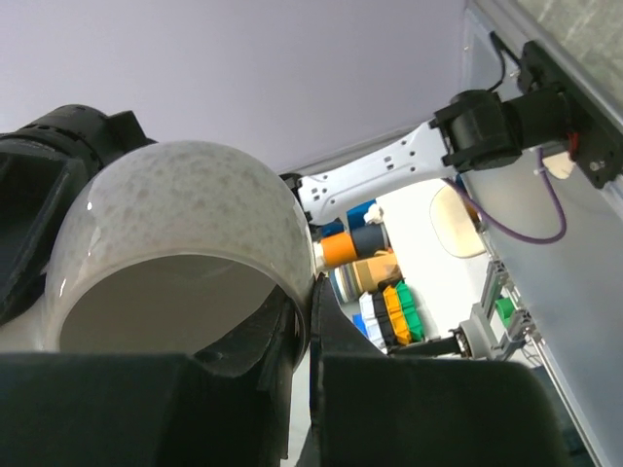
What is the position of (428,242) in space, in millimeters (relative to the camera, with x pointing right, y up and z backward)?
(621, -62, -2154)

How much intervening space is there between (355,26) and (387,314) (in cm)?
193.8

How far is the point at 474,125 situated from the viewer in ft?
1.37

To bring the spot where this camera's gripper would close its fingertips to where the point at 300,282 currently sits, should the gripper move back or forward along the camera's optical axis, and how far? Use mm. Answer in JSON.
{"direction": "back", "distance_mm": 33}

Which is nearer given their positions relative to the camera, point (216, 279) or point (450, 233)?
point (216, 279)

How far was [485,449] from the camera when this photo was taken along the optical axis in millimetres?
29

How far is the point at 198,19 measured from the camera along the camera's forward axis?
57.3 centimetres

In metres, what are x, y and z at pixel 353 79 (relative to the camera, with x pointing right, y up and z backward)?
(0.065, 0.282, -0.705)

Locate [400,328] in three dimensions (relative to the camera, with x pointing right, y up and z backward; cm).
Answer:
(48.2, -56.8, -224.5)

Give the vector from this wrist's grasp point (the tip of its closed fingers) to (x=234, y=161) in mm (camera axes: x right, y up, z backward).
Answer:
(-22, 41, 25)

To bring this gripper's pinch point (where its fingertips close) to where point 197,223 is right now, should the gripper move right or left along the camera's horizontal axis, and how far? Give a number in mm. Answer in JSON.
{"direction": "left", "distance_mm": 28}

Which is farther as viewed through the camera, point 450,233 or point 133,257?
point 450,233

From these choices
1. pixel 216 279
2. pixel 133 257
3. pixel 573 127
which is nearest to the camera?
pixel 133 257

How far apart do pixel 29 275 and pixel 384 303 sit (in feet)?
7.77

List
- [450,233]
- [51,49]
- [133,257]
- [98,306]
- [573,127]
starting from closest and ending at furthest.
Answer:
[133,257] < [98,306] < [573,127] < [51,49] < [450,233]

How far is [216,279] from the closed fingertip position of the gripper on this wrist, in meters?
0.04

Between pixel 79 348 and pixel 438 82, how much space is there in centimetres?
76.8

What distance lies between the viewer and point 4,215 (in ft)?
0.44

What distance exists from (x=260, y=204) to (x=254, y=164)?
19 mm

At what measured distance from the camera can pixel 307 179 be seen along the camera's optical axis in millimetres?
510

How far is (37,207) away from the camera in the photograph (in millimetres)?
141

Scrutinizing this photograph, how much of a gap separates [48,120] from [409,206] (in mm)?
2146

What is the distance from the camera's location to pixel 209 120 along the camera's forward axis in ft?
2.38

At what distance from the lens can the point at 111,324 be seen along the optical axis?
0.14m

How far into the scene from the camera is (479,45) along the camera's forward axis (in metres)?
0.62

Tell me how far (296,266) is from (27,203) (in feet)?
0.35

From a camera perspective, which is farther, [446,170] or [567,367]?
[567,367]
